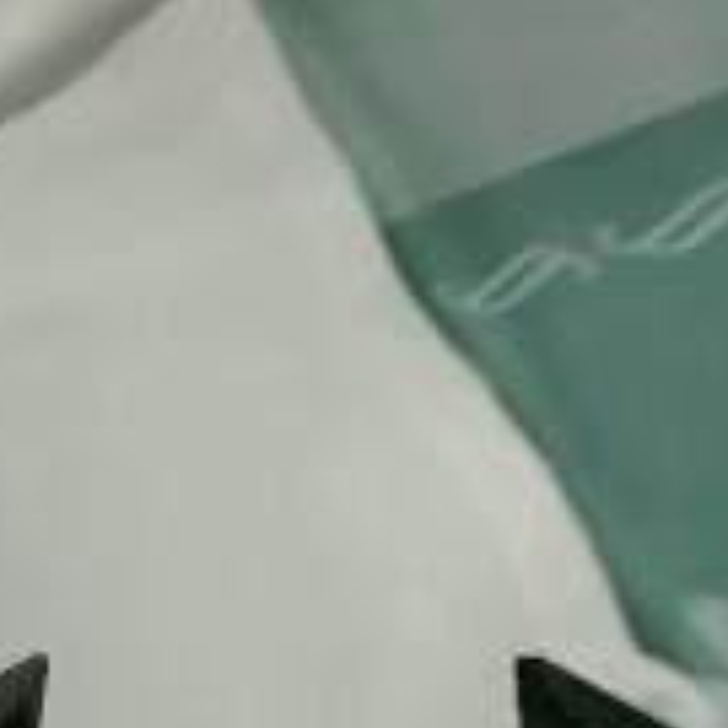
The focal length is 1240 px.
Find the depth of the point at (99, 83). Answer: 28.8 cm
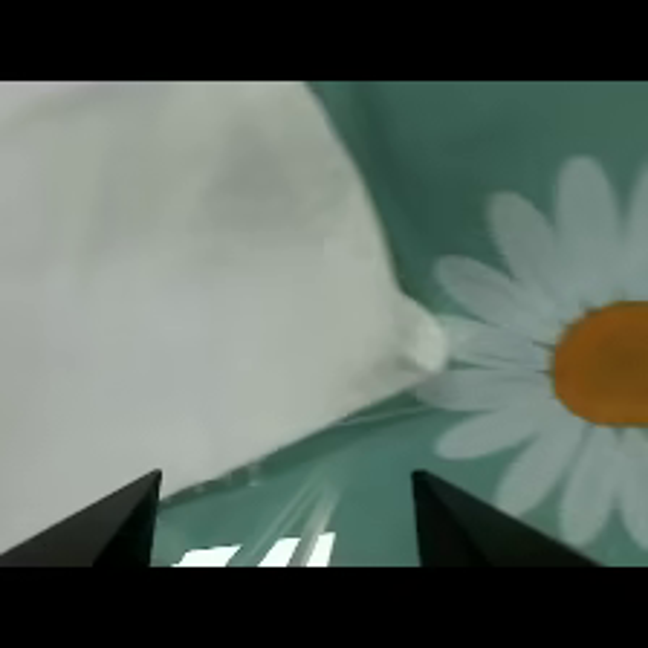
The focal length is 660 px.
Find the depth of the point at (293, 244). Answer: 23.9 cm
